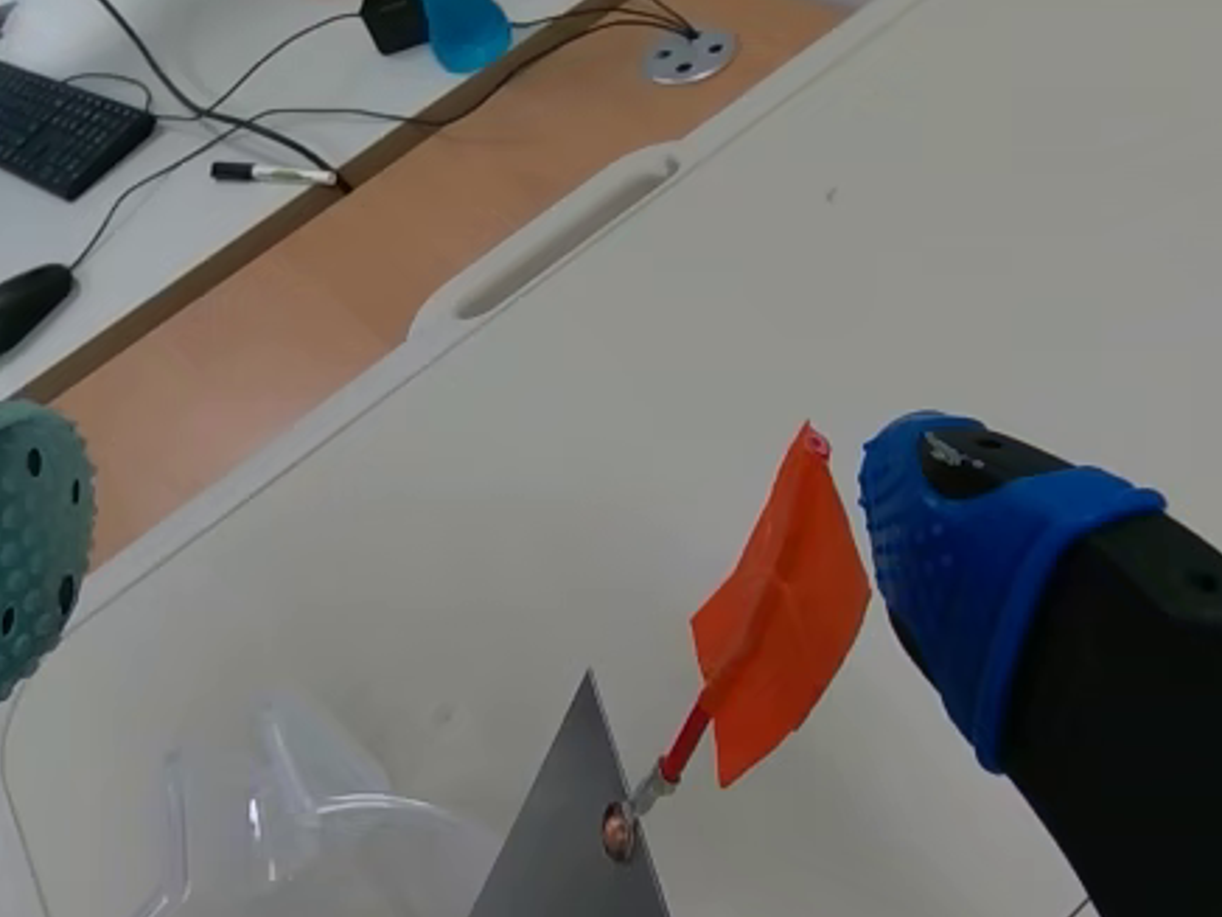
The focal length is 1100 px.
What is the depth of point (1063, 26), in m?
0.398
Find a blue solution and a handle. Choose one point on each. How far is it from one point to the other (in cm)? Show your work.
Blue solution: at (466, 23), depth ≈ 90.1 cm
Handle: at (634, 178), depth ≈ 42.5 cm
Gap across the image ≈ 26.1 cm
Depth gap = 90.1 − 42.5 = 47.6 cm
Straight-line distance = √(gap across the image² + depth gap²) = √(26.1² + 47.6²) = 54.3 cm
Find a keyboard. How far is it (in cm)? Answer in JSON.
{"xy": [43, 130], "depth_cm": 105.4}
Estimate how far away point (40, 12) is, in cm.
129.3
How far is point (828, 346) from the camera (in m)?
0.338
